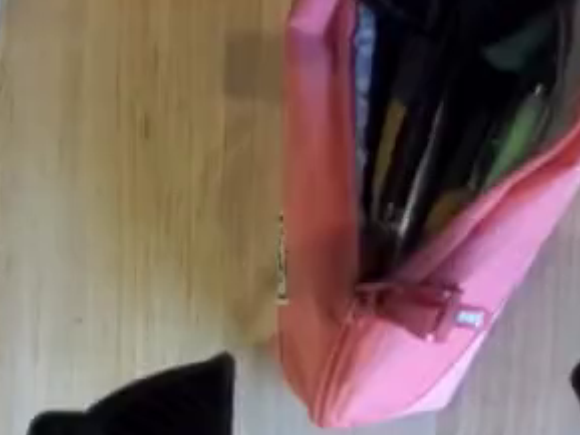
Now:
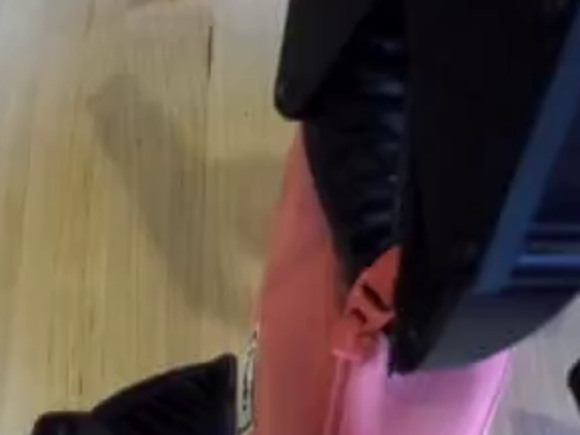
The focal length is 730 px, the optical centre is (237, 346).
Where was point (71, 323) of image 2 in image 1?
[136, 63]
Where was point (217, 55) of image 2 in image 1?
out of view
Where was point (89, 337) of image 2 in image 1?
[153, 77]
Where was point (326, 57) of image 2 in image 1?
moved
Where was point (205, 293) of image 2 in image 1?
[264, 33]
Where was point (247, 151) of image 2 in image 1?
out of view
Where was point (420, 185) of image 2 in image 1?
moved
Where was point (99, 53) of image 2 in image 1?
out of view
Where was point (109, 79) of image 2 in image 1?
out of view
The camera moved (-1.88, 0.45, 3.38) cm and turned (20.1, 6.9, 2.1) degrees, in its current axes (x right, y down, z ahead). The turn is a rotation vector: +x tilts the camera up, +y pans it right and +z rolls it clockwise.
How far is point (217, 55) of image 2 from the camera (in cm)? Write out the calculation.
In image 1: out of view, so can't triangulate
Depth ~ 36.5 cm
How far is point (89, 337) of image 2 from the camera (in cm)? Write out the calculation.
In image 1: (153, 77)
Lens distortion: small
With the camera's turn undone = (153, 77) rotated by (-20.1, -6.9, -2.1) degrees = (65, 347)
Disparity in x = 65 - 89 = -24 px
Pixels from centre = 65 - 237 = -172 px
Depth = (focal length * move right - pixels from centre * move ahead) / disparity = (730 * (-1.88) - (-172) * 3.38) / (-24) = (-1372.4 - (-581.36)) / (-24) = -791.04 / (-24) = 33.0 cm
